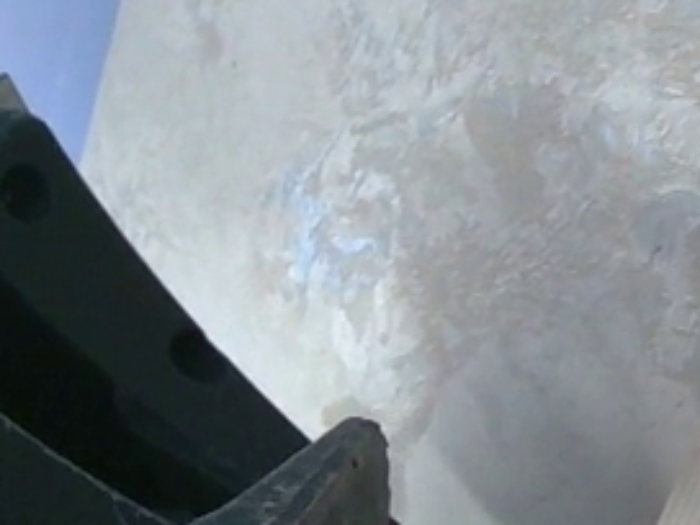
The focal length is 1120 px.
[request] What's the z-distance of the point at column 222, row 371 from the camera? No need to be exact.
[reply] 171 mm
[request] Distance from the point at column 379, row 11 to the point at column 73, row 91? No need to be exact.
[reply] 293 mm
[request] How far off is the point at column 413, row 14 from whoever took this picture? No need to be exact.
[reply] 280 mm
